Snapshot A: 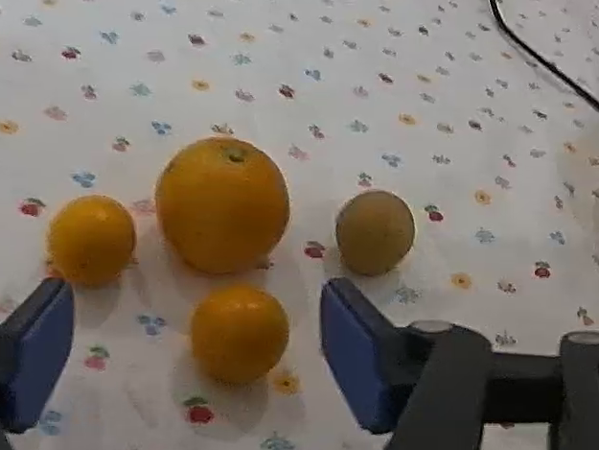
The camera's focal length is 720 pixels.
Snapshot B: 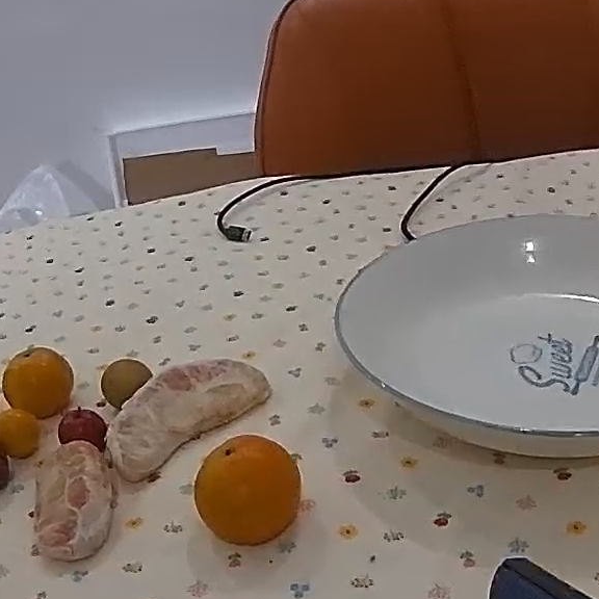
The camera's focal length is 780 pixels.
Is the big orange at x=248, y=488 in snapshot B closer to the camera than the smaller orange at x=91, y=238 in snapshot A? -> no
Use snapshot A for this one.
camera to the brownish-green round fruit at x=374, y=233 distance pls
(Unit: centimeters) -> around 21 centimetres
